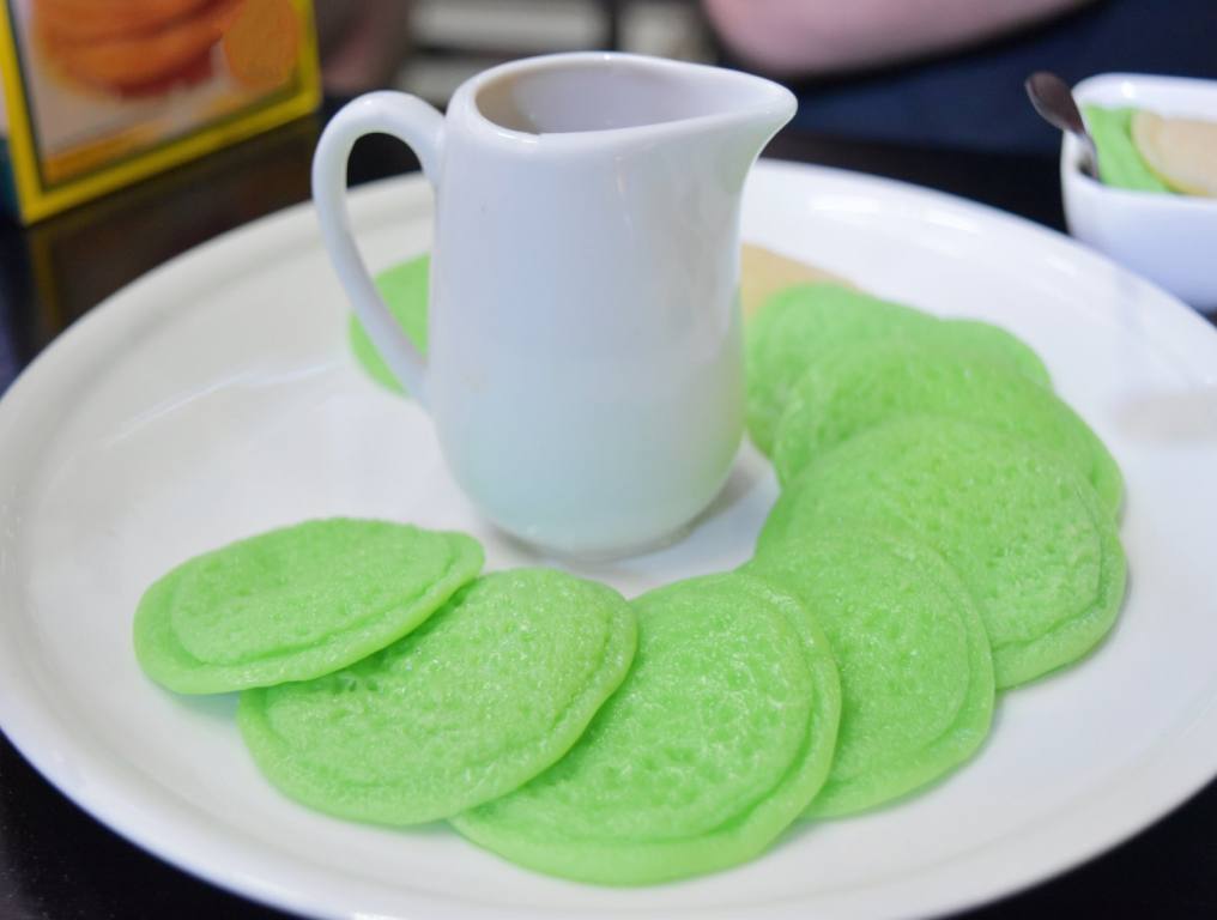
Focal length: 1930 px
- length estimate for the green pancake at (x=449, y=701): 69 millimeters
- estimated width of the white ceramic pitcher: 98 millimeters
- the pitcher handle - width: 25 millimeters
- nearer of the pitcher handle and the green pancake at (x=449, y=701): the green pancake
- lens-to-metal spoon distance: 505 millimeters
